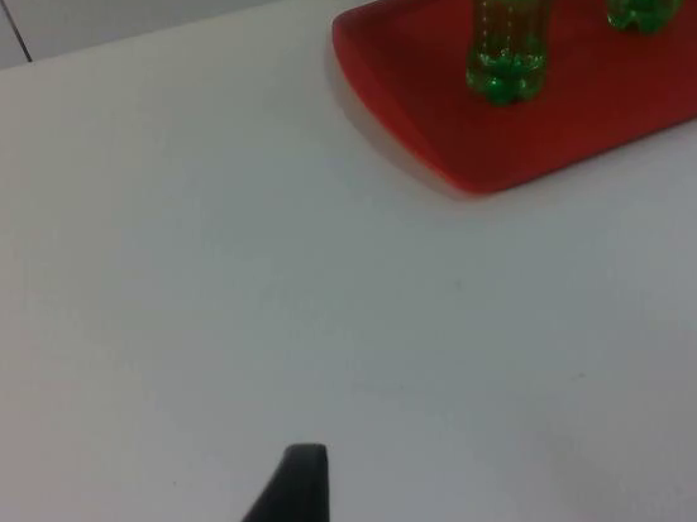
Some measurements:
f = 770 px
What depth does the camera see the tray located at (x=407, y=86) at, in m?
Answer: ~0.637 m
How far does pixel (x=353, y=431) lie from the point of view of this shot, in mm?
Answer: ~442 mm
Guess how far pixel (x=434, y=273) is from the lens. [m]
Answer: ~0.514 m
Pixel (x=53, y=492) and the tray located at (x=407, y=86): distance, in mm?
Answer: ~400 mm
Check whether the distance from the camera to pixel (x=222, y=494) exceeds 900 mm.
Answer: no
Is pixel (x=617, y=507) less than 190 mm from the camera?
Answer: no
